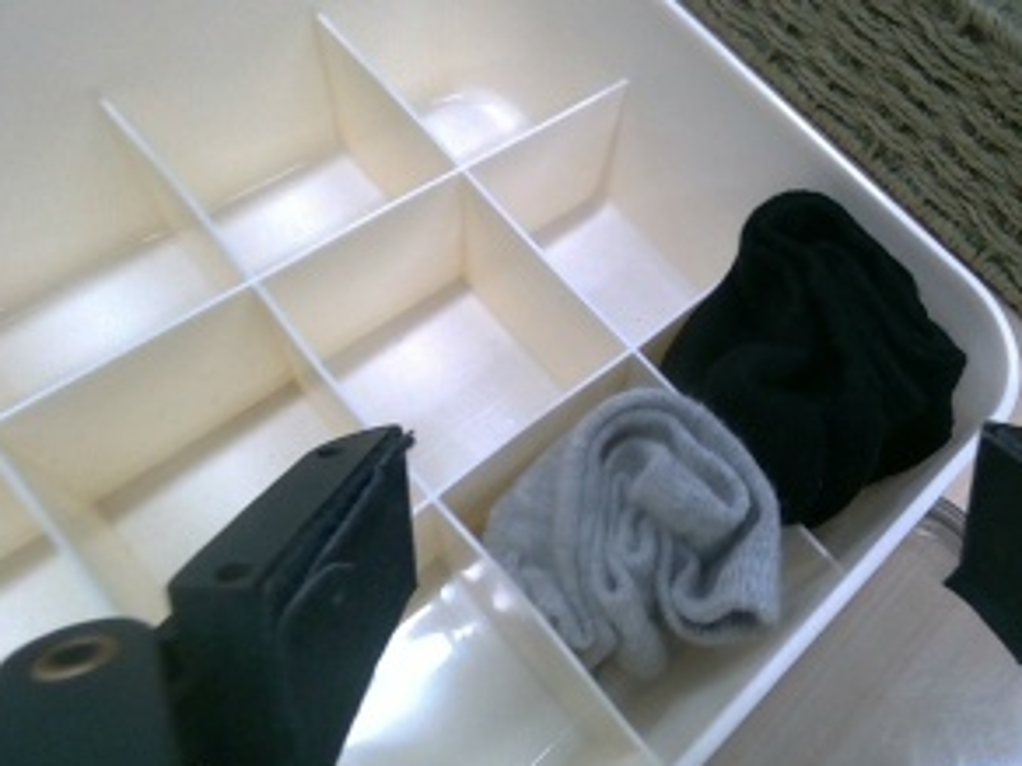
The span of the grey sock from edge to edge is 50 mm.
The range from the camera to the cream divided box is 223 mm.
